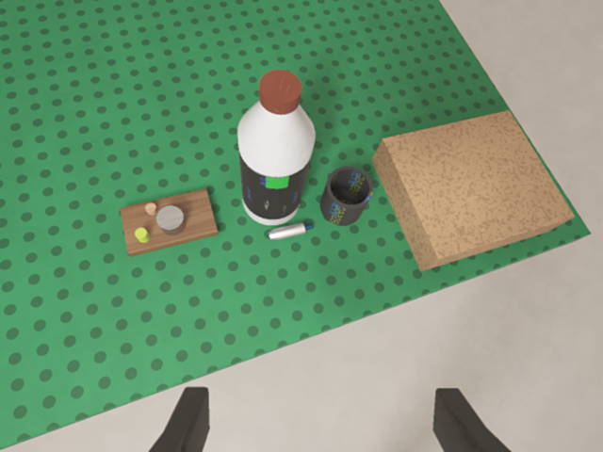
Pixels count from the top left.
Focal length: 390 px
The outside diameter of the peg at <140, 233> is 1.1 cm.
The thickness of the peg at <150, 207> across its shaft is 1.0 cm.
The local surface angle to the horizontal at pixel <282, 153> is 62 deg.
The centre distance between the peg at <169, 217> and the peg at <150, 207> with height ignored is 2.7 cm.
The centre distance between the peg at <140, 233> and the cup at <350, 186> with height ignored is 21.3 cm.
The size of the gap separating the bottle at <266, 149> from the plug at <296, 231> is 0.7 cm.
